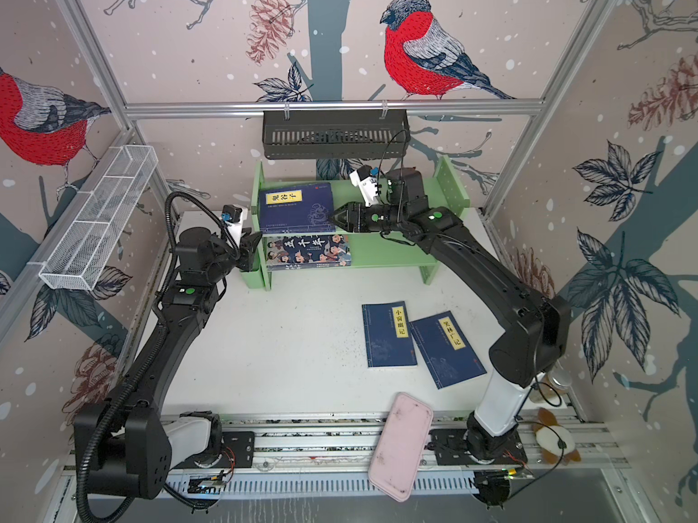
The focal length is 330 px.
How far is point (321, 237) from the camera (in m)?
0.95
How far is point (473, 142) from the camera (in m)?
1.06
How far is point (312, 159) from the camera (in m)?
1.12
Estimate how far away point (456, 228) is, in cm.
57.9
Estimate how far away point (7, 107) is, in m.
0.62
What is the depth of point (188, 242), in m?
0.59
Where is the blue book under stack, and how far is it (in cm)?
(389, 337), 91.2 cm
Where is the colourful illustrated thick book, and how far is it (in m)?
(324, 250), 0.927 m
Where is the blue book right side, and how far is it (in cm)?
(452, 360), 87.5 cm
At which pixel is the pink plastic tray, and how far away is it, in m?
(402, 440), 0.738 m
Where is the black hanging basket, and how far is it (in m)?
(287, 134), 0.950 m
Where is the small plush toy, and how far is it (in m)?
(547, 442), 0.728 m
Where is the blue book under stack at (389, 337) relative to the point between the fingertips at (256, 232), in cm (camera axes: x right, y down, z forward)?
34.7, 28.9, 11.8
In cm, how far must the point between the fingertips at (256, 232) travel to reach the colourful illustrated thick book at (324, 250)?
22.0
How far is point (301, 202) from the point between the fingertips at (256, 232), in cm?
13.7
